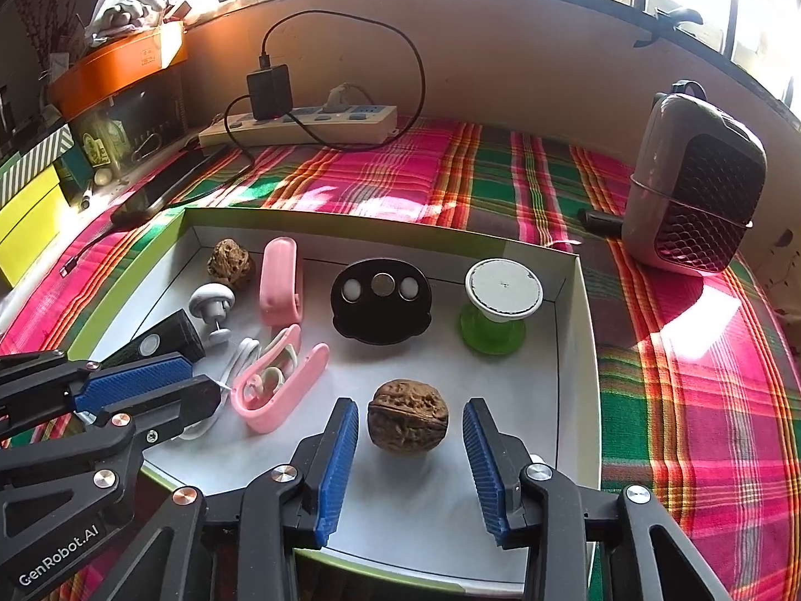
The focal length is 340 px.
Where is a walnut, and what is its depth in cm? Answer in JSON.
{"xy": [408, 414], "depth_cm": 11.4}
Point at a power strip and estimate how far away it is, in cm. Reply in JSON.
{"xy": [361, 123], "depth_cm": 30.5}
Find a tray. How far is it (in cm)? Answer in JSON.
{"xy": [411, 522], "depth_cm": 11.1}
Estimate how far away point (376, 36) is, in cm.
31.9
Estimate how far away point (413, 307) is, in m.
0.154
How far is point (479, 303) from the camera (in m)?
0.135
